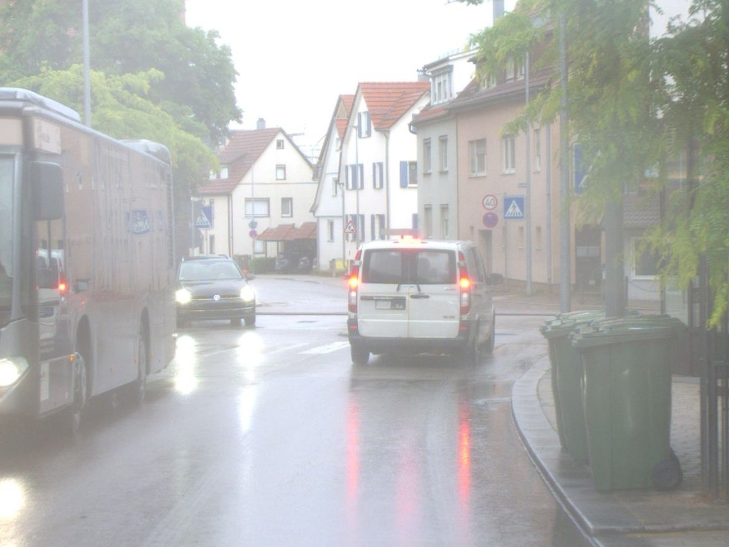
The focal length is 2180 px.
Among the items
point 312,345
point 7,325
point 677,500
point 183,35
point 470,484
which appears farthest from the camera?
point 183,35

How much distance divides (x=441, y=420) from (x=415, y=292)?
1.84 meters

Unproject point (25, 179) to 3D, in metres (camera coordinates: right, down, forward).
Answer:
(-2.72, -0.75, 17.43)

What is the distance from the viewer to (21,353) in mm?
17178

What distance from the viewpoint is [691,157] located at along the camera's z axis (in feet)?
41.3

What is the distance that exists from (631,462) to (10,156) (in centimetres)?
606

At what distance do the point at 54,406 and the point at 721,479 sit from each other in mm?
6027

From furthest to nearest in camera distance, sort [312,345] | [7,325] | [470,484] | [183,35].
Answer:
[183,35] > [312,345] > [470,484] > [7,325]

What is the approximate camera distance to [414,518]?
3134 centimetres

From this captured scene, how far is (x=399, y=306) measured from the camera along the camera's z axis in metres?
31.2

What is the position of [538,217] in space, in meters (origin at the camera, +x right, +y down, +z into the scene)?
(5.67, -1.80, 71.64)

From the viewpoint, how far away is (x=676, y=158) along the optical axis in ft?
42.6

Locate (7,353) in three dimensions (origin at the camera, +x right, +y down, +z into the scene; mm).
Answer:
(-2829, 634, 17179)

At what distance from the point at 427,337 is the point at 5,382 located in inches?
573

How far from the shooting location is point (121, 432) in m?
19.5

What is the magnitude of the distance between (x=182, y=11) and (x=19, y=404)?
46204 mm

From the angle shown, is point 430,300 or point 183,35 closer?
point 430,300

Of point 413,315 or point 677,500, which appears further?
point 413,315

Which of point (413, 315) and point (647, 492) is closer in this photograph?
point (647, 492)

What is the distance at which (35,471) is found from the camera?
1685 centimetres

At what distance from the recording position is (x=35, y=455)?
57.1 ft

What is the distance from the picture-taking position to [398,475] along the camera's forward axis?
31.2 m

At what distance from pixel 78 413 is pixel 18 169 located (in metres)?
2.47
